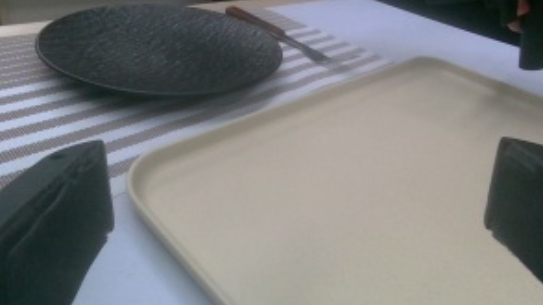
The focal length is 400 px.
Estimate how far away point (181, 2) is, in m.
1.794
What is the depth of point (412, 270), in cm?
20.0
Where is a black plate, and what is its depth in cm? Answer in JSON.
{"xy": [150, 50], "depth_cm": 37.3}
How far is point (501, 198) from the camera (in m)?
0.088
